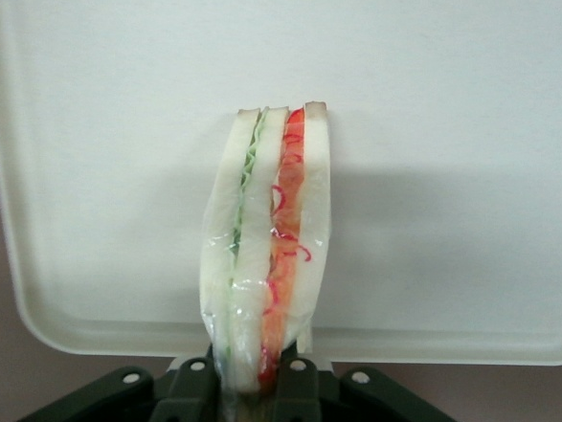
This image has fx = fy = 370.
Where along the depth axis is the spot at <360, 319>, counting from the camera? A rough figure will do.

approx. 24 cm

What depth would a depth sensor at the camera report for the spot at <83, 393>? A rough figure will do.

approx. 10 cm

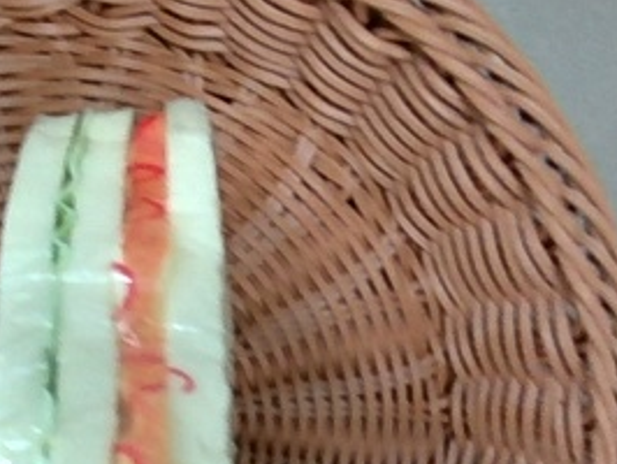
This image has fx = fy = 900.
Where along the depth axis is the spot at <170, 52>, counting from the camera? A rough figure will do.

approx. 25 cm

What depth would a depth sensor at the camera report for the spot at <321, 430>? A rough figure will do.

approx. 26 cm

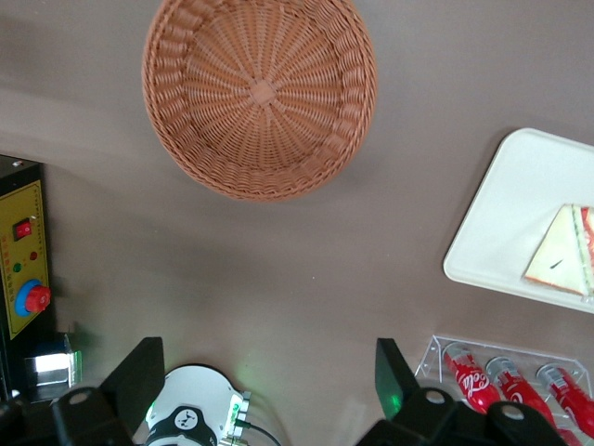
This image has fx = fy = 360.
Where along the depth axis is the spot at <227, 398>, counting from the camera? A rough figure will do.

approx. 69 cm

What depth would a depth sensor at the camera report for the spot at <277, 13>? A rough figure will do.

approx. 45 cm

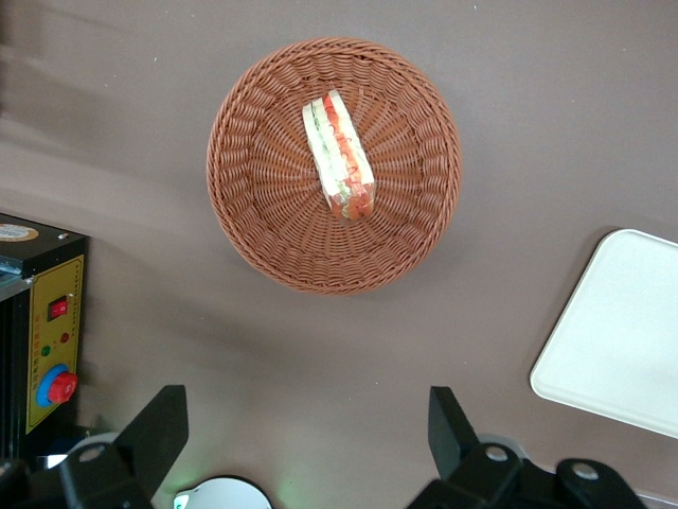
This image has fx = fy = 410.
Where along the depth axis is the spot at <57, 150>, counting from the camera? A rough figure will do.

approx. 53 cm

What depth would a depth sensor at the camera report for the spot at <482, 111>? A rough figure will do.

approx. 49 cm

